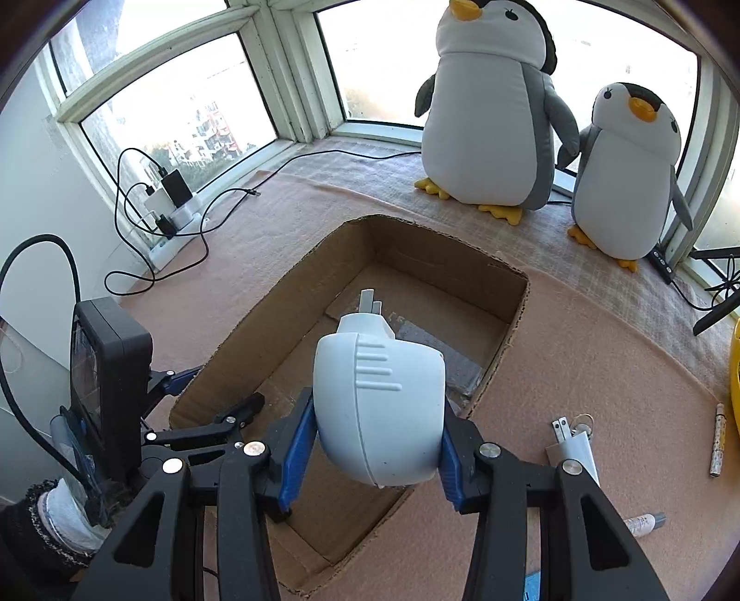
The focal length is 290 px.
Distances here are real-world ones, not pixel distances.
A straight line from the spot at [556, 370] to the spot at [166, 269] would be 558 millimeters long.
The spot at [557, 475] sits 61 millimeters from the camera.
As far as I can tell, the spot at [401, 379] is 91 millimeters from the camera.
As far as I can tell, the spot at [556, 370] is 202 millimeters from the camera.
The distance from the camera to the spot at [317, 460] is 198 millimeters.
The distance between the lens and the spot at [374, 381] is 91 millimeters.
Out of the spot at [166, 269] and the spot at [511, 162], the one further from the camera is the spot at [166, 269].
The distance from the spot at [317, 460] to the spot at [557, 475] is 178 millimeters.
